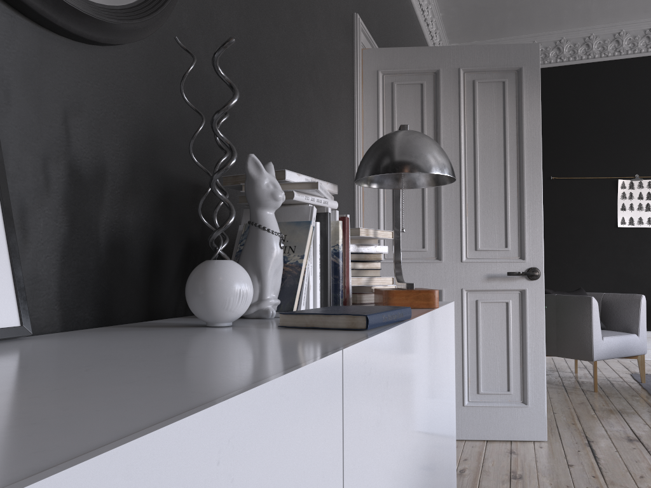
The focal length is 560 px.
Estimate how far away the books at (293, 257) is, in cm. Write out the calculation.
Opposite edges: (295, 205), (295, 310)
True size ≈ 29.2 cm
Size in the image = 310 - 205 = 105 px
Depth = focal length * true size / size in the image = 560 * 29.2 / 105 = 155.7 cm
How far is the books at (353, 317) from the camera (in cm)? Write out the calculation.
Opposite edges: (279, 317), (410, 317)
True size ≈ 28.0 cm
Size in the image = 410 - 279 = 131 px
Depth = focal length * true size / size in the image = 560 * 28.0 / 131 = 119.7 cm
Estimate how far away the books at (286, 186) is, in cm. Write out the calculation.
Opposite edges: (240, 185), (328, 191)
True size ≈ 26.8 cm
Size in the image = sqrt((328 - 240)^2 + (191 - 185)^2) = 88 px
Depth = focal length * true size / size in the image = 560 * 26.8 / 88 = 170.5 cm
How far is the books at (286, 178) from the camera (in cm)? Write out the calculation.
Opposite edges: (222, 177), (337, 185)
True size ≈ 34.9 cm
Size in the image = sqrt((337 - 222)^2 + (185 - 177)^2) = 115 px
Depth = focal length * true size / size in the image = 560 * 34.9 / 115 = 169.9 cm
